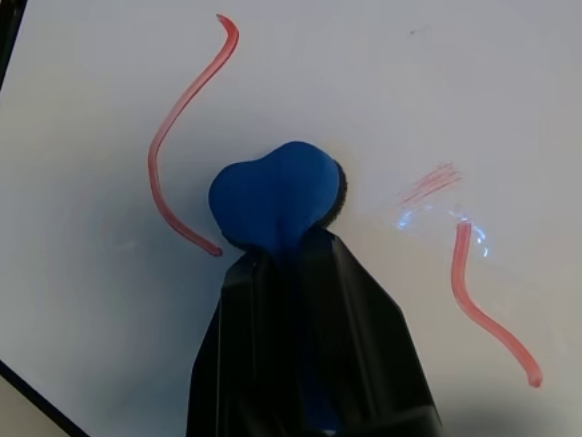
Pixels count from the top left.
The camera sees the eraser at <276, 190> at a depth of 131mm.
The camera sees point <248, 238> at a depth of 129mm.
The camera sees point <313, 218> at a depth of 127mm.
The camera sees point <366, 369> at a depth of 84mm.
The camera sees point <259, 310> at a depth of 100mm.
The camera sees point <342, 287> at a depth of 97mm.
